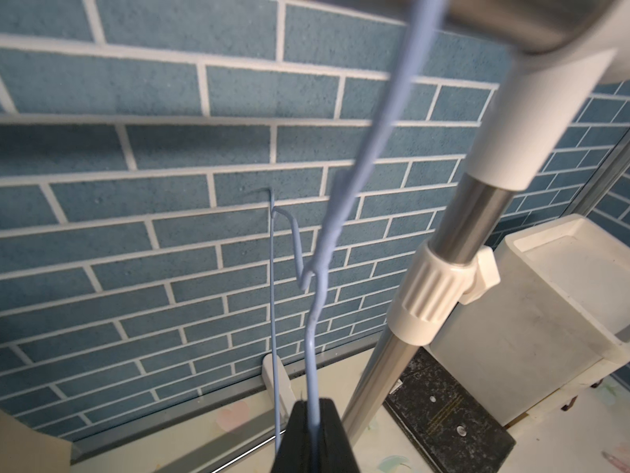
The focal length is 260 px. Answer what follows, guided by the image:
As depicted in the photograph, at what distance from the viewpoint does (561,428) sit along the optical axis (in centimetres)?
48.3

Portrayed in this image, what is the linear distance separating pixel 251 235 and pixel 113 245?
0.136 m

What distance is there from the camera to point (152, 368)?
37.5 centimetres

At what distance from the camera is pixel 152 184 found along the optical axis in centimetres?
24.2

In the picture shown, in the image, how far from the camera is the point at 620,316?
14.80 inches

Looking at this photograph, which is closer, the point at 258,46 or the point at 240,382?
the point at 258,46

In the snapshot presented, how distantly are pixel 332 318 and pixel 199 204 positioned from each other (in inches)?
13.03

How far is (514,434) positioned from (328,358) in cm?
34.6

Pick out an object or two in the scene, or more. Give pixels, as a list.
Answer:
- blue wire hanger [354, 180]

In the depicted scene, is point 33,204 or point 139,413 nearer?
point 33,204

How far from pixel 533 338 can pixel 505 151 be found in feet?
1.437

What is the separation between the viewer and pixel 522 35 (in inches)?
2.68

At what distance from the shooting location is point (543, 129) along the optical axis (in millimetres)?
83

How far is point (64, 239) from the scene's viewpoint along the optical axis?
23.6 cm

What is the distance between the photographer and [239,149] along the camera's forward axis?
25.7 cm

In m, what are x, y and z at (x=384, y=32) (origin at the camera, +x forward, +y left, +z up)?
(0.253, -0.063, 0.173)

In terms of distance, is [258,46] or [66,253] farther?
[66,253]

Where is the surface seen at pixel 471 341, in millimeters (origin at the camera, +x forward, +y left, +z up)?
(480, -289, -182)
